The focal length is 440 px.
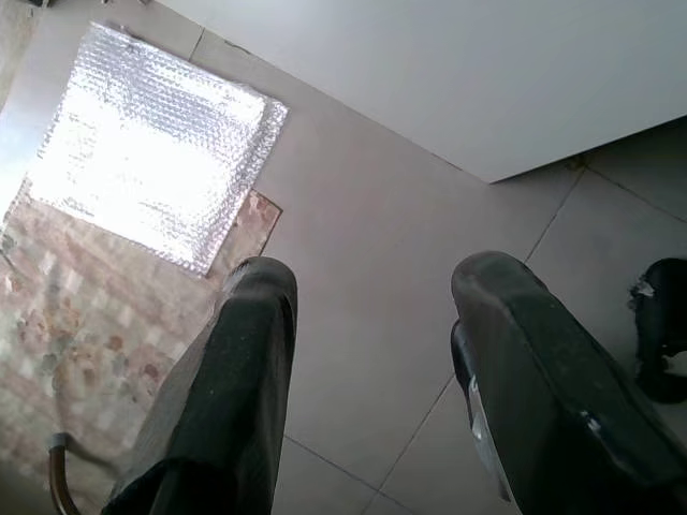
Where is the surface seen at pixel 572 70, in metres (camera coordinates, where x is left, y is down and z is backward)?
(-0.126, -0.105, -0.243)

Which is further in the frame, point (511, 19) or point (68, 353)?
point (68, 353)

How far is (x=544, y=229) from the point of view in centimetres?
64.1

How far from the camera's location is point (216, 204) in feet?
2.217

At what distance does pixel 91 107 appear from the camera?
680mm

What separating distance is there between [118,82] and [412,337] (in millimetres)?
604

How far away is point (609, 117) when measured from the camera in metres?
0.268

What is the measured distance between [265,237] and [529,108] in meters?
0.449

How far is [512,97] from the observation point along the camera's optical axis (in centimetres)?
32.2

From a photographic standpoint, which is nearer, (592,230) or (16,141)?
(592,230)

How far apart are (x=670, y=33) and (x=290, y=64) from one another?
1.648 ft

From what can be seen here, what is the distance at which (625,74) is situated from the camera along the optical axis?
0.219 meters

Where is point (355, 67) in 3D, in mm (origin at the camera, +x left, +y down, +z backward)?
(-8, -201, -458)

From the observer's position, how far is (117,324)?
718 mm

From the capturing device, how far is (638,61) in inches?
8.07

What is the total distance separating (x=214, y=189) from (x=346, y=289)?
10.07 inches

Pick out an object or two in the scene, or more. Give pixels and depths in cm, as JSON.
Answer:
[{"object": "foil sheet", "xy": [161, 138], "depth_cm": 67.1}]
